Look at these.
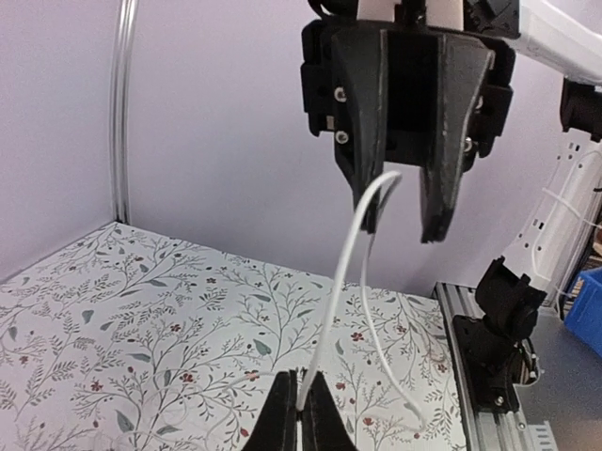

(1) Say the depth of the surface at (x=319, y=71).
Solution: 14.3 centimetres
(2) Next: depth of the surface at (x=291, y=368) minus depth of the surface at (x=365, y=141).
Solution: 26.8 centimetres
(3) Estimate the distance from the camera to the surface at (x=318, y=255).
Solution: 62.5 centimetres
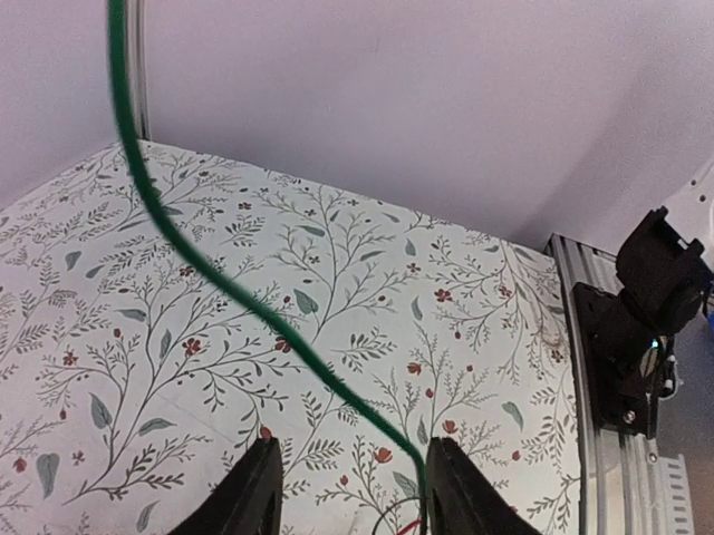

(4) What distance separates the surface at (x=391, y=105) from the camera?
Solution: 47.0 centimetres
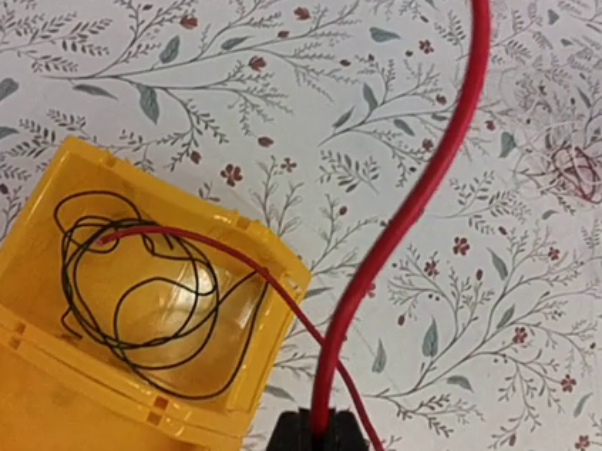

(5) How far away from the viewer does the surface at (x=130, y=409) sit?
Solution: 23.8 centimetres
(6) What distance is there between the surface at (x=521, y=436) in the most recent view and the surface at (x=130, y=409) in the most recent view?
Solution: 31.3 centimetres
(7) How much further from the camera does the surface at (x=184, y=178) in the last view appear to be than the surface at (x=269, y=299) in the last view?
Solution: 5.2 centimetres
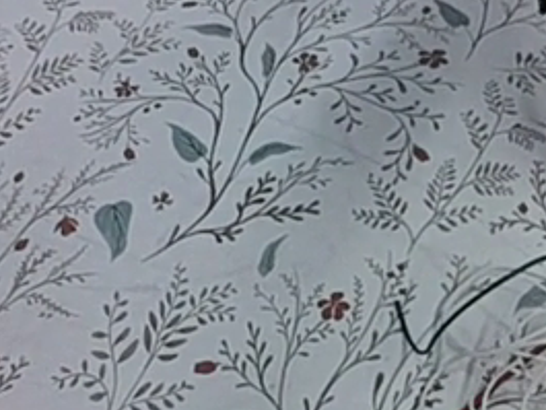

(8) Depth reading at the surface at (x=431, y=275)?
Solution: 31.4 centimetres
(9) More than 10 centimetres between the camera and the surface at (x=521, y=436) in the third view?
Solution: yes
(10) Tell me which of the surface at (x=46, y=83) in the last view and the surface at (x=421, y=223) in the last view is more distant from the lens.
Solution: the surface at (x=46, y=83) in the last view
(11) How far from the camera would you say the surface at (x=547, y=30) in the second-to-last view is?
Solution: 49.8 centimetres
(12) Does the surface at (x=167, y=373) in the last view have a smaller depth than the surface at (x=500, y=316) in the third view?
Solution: yes
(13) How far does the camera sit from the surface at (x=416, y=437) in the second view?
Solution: 24.6 centimetres
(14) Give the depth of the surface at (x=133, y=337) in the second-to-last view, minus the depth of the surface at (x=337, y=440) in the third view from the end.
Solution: 8.1 centimetres
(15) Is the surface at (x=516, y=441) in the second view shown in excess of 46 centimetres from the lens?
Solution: no
